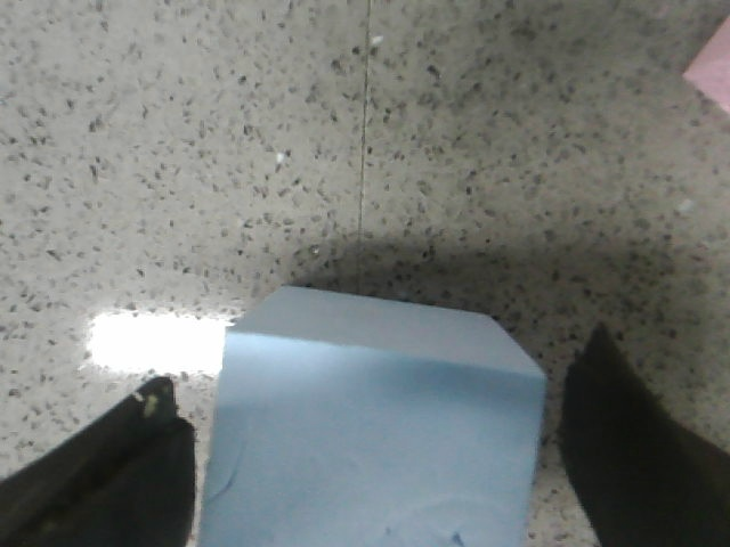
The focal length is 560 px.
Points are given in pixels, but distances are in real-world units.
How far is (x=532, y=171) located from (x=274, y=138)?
0.235 feet

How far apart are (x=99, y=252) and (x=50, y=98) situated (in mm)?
45

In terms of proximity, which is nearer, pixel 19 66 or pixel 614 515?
pixel 614 515

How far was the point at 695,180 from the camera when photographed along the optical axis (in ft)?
0.503

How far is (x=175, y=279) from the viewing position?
0.160 meters

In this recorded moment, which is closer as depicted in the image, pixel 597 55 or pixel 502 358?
pixel 502 358

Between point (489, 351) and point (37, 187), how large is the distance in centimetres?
13.2

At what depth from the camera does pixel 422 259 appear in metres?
0.157

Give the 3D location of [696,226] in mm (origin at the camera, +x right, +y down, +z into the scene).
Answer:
(91, -9, 154)

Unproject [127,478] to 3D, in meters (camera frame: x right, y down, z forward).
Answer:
(-0.037, 0.035, 0.090)

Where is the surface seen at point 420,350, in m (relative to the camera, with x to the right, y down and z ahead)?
(0.011, 0.017, 0.104)

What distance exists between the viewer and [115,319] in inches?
6.33

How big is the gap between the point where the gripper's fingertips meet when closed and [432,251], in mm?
56

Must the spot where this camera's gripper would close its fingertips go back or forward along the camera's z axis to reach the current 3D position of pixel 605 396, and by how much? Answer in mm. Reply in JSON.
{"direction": "back", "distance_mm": 18}

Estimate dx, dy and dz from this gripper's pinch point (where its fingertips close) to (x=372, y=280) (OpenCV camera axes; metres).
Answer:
(0.000, -0.026, 0.041)

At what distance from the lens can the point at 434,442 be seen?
100 millimetres

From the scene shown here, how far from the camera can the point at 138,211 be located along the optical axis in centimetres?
15.9

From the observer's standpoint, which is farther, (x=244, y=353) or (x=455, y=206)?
(x=455, y=206)

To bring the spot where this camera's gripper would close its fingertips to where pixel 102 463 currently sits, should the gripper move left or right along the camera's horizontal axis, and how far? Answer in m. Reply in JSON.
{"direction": "left", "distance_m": 0.041}

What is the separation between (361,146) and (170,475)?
9.4 cm

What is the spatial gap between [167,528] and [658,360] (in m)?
0.131

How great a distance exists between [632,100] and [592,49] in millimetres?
17

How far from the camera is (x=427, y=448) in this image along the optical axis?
100 mm

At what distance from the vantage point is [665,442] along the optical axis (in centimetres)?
8.3

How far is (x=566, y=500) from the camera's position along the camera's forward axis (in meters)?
0.160
